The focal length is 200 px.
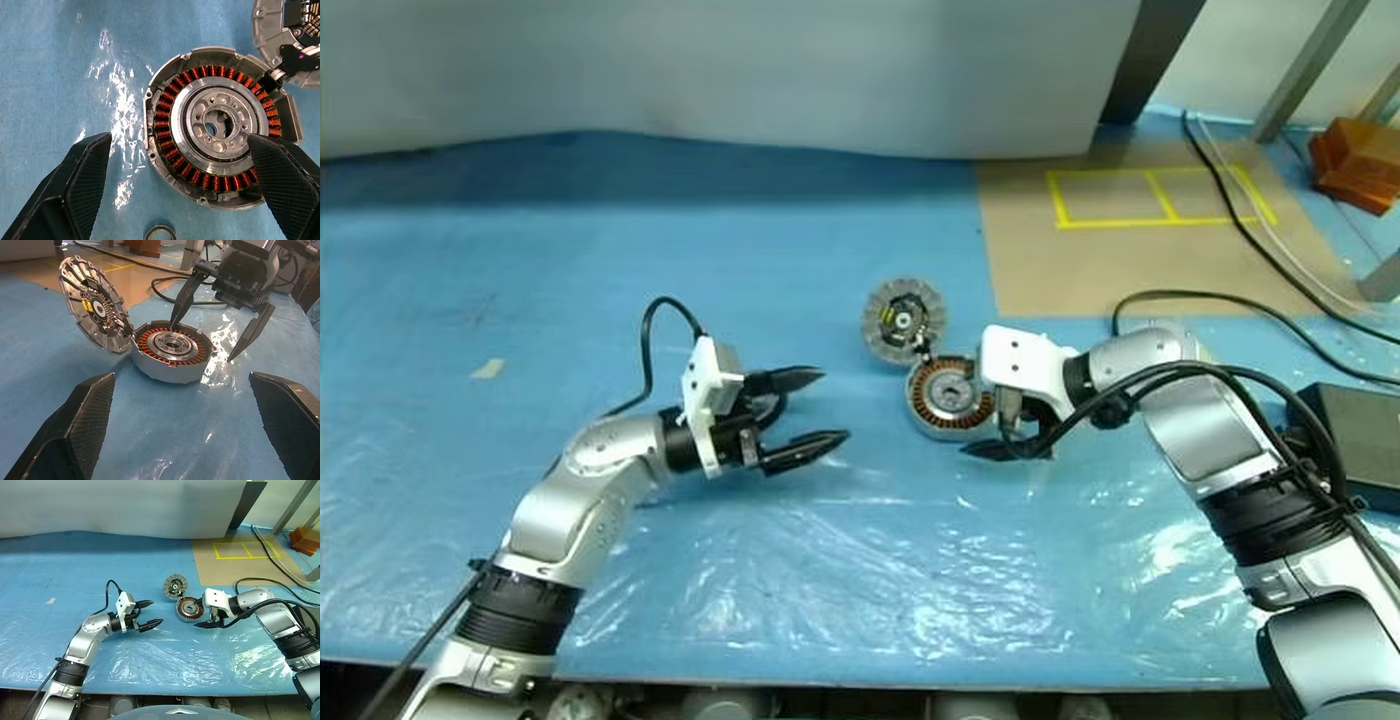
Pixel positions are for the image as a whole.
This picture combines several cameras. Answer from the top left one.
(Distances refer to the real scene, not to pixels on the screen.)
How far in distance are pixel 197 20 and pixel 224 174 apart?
0.122 meters

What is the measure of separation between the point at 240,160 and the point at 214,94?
41mm

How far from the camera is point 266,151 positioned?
0.282 ft

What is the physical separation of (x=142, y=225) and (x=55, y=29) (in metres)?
0.148

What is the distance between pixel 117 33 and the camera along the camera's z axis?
0.150m

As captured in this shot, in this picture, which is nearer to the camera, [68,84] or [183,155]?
[183,155]

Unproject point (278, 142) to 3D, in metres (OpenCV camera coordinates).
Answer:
(0.048, 0.009, 0.081)

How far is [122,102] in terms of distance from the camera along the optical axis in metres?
0.137

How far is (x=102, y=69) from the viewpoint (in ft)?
0.463

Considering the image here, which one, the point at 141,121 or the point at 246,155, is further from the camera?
the point at 141,121

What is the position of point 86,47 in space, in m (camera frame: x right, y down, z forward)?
(-0.053, -0.053, 0.143)

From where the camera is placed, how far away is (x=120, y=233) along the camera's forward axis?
0.384 ft

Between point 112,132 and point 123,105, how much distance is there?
0.065ft

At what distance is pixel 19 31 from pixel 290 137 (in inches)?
7.63

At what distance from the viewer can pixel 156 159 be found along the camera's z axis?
0.115 metres

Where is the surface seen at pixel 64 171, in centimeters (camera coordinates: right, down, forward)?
(-3.1, 1.7, 6.4)

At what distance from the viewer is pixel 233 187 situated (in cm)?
10.8

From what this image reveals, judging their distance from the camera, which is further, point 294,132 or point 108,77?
point 108,77

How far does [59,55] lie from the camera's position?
0.457 ft

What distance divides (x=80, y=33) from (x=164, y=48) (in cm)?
6.3

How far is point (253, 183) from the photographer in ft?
0.357
